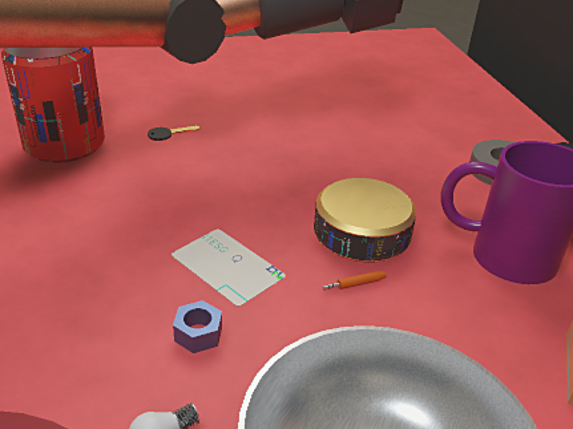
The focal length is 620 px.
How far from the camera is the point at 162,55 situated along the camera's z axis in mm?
880

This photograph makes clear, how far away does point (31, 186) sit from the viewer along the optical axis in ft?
1.941

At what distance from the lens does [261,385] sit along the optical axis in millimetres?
360

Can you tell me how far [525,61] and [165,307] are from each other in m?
0.680

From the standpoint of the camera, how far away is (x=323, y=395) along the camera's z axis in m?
0.392

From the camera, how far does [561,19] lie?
82.5 cm

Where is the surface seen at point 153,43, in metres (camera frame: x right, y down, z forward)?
(-0.114, -0.148, 0.525)

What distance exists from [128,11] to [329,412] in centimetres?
33.9

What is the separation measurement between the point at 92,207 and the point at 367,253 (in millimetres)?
257

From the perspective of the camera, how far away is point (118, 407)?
39.1cm

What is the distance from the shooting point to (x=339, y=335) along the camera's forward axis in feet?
1.290

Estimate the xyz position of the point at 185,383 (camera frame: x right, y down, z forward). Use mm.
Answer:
(-68, 114, 410)

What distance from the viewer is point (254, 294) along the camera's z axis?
0.484 m
